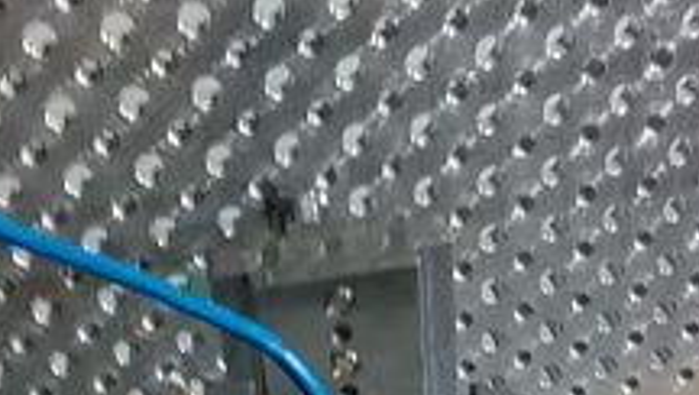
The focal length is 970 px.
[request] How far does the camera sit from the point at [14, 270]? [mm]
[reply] 287 mm
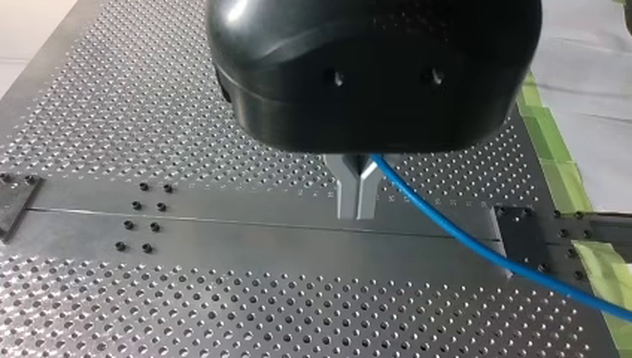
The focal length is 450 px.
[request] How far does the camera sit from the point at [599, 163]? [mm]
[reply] 651 mm
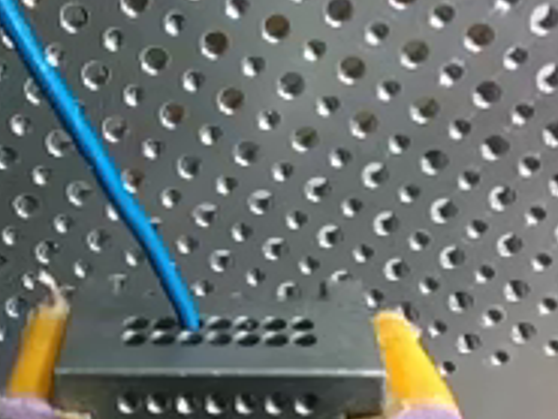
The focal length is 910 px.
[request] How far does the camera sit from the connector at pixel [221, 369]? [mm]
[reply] 109 mm
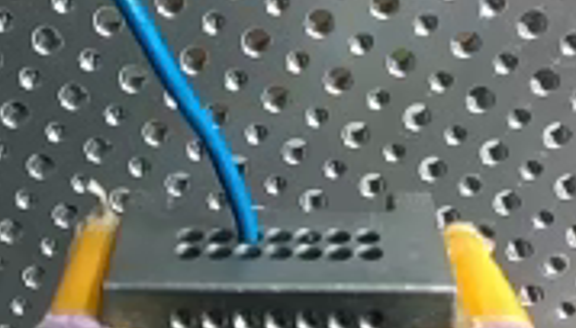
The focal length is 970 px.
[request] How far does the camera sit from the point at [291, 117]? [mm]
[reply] 304 mm
